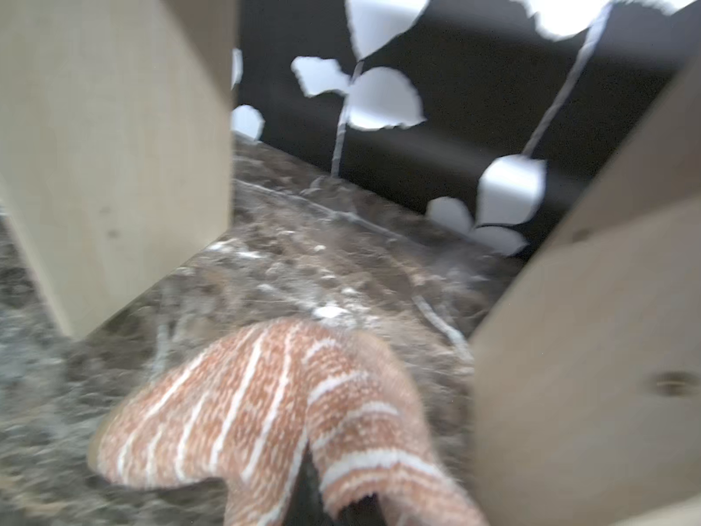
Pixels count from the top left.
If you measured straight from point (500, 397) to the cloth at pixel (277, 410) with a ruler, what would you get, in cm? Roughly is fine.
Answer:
15 cm.
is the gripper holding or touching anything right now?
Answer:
It looks to be at the striped cloth at the bottom of the view, but whether it has a grip on it isn't clear.
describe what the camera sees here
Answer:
A striped orange-and-white cloth lies on a brown marbled surface between two pale wooden pieces, with a black backdrop with a silver leaf pattern behind.
